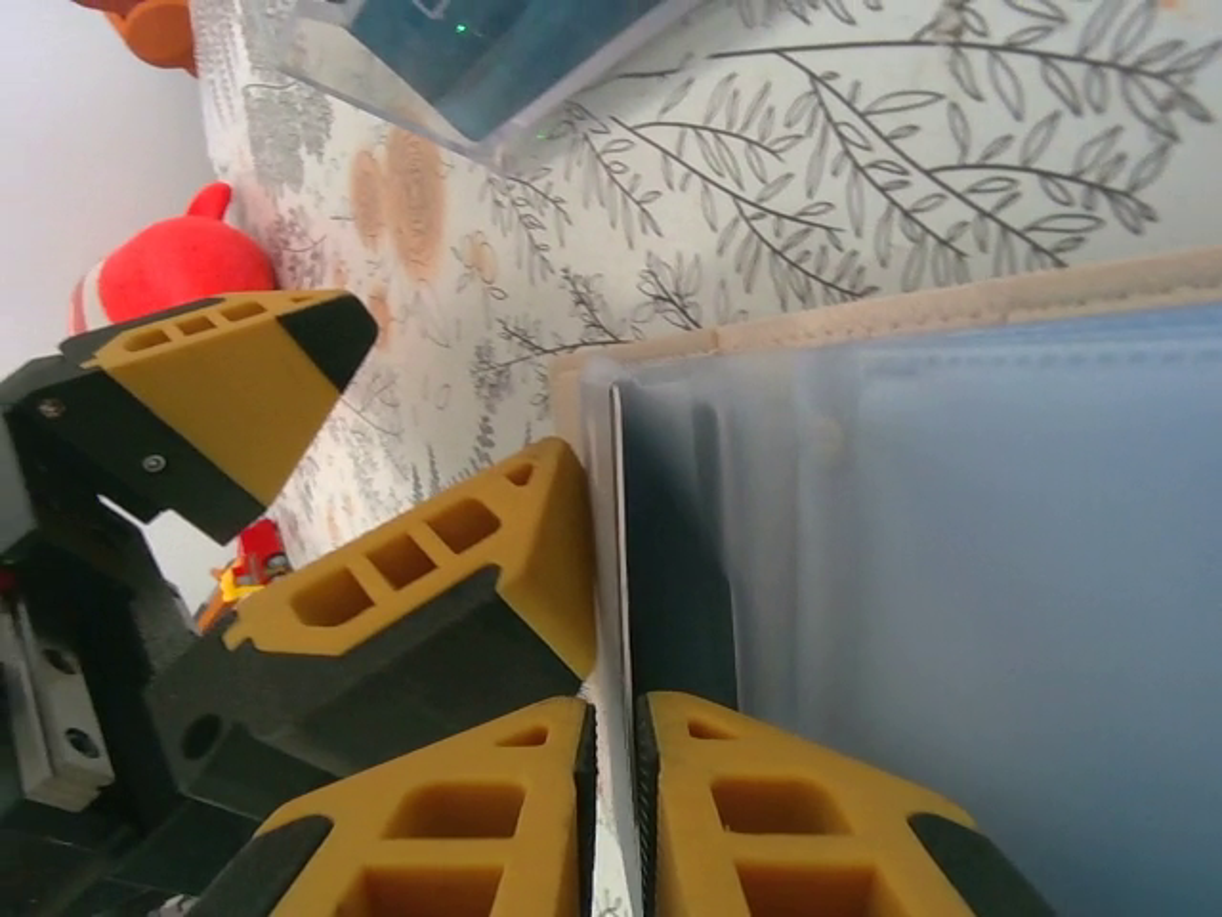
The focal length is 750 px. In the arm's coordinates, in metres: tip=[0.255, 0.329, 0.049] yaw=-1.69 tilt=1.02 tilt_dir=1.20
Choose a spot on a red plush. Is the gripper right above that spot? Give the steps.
Red plush: at (193, 256)
Spot straight below the gripper: (762, 674)
Gap right in the picture ≈ -0.339 m
Gap up in the picture ≈ 0.063 m
Picture right, in the arm's axes = (cos(yaw), sin(yaw)) = (cos(-1.69), sin(-1.69)) = (-0.119, -0.993)
Picture up, in the arm's axes = (-sin(yaw), cos(yaw)) = (0.993, -0.119)
Move = gap right × picture right + gap up × picture up = -0.339 × (-0.119, -0.993) + 0.063 × (0.993, -0.119) = (0.103, 0.329) m
Target = tip + move = (0.255, 0.329) + (0.103, 0.329) = (0.358, 0.658) m
Distance to move = √(0.103² + 0.329²) = 0.345 m
Lined up (within 0.02 m)? 0.345 ≥ 0.02, so no
